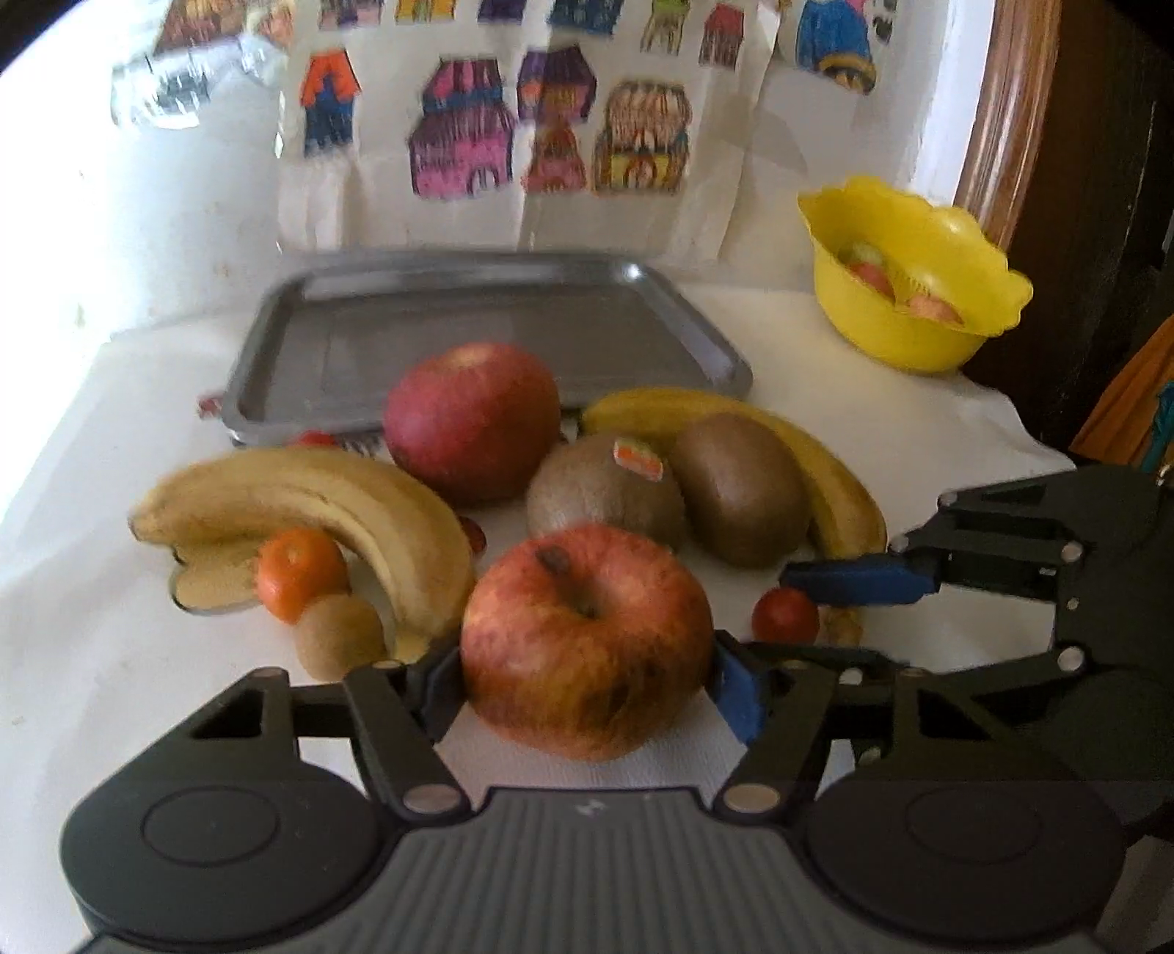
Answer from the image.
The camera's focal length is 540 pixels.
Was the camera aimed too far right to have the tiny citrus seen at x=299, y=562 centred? yes
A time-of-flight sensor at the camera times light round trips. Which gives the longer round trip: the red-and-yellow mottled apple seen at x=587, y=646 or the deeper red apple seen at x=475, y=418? the deeper red apple
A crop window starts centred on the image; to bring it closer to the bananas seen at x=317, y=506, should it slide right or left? left
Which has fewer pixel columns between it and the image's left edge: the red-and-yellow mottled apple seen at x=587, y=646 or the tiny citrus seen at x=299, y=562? the tiny citrus
